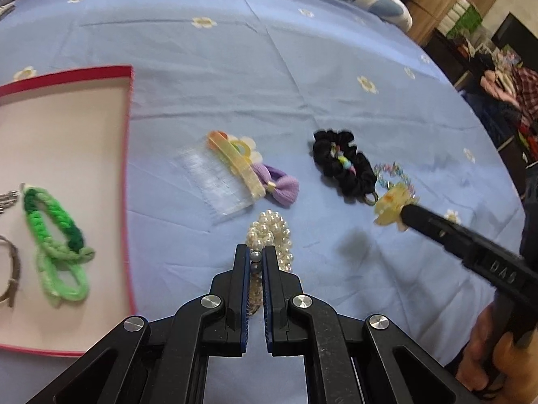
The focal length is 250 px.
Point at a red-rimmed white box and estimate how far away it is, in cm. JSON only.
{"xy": [54, 133], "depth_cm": 19.4}
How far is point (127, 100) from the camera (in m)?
0.243
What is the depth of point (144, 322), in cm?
6.2
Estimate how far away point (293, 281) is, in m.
0.093
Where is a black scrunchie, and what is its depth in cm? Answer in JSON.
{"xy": [359, 184], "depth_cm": 24.8}
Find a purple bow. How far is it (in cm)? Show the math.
Position in the image: (282, 186)
Edges: (251, 165), (296, 197)
Span in pixels = sqrt((296 - 251)^2 + (197 - 165)^2) = 55 px
True span ≈ 5.0 cm
Depth = focal length * true span / span in pixels = 250 * 5.0 / 55 = 22.7 cm
